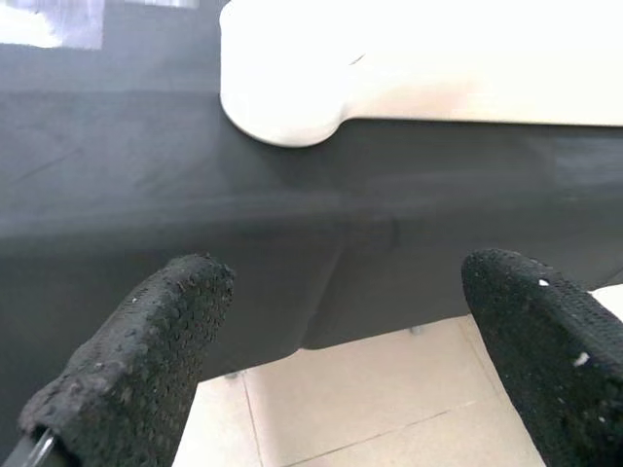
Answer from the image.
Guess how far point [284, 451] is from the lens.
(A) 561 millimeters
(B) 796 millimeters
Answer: (B)
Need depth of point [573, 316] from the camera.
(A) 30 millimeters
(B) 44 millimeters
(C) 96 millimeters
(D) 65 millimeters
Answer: (D)
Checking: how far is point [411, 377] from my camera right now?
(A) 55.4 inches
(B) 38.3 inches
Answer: (B)
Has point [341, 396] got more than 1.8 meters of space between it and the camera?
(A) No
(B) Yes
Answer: (A)
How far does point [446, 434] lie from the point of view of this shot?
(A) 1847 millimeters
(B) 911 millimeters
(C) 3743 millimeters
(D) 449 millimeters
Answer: (B)
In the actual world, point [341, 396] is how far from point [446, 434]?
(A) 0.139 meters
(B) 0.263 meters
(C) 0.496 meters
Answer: (B)
